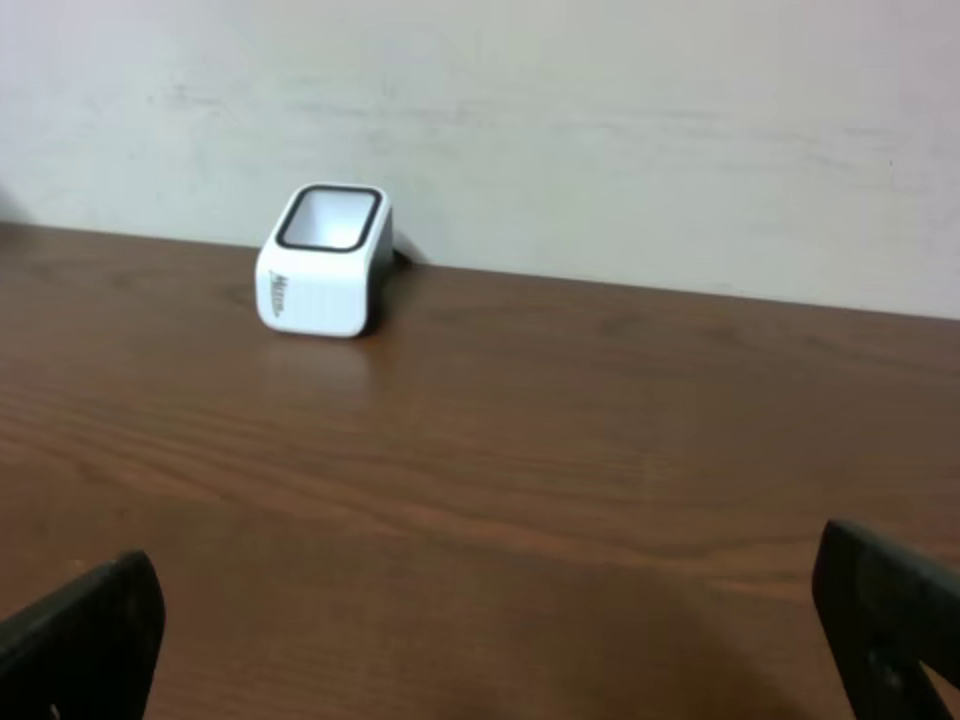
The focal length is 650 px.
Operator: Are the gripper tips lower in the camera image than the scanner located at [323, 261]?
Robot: Yes.
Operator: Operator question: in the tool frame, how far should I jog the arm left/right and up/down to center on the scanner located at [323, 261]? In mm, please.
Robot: Left 111 mm and down 62 mm.
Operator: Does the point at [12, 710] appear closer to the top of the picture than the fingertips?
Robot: No.
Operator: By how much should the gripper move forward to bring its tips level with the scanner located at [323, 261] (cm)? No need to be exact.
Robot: Roughly 39 cm.
